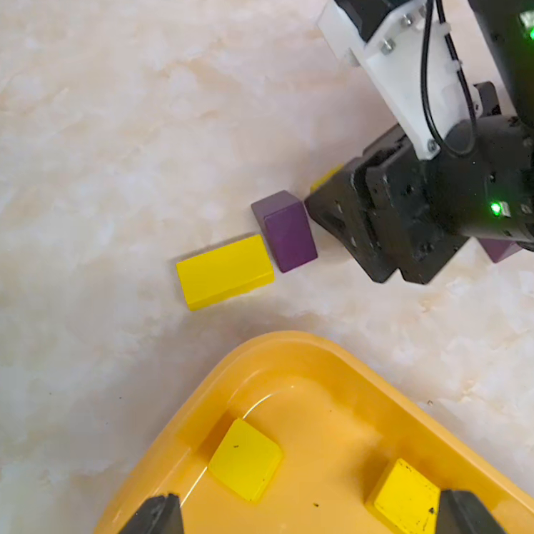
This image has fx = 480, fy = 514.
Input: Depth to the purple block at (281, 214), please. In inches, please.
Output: 12.7 inches.
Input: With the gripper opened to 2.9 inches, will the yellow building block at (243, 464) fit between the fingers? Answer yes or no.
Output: Yes.
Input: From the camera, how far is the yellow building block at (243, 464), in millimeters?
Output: 255 millimeters.
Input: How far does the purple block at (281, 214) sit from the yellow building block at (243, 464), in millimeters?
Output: 147 millimeters.
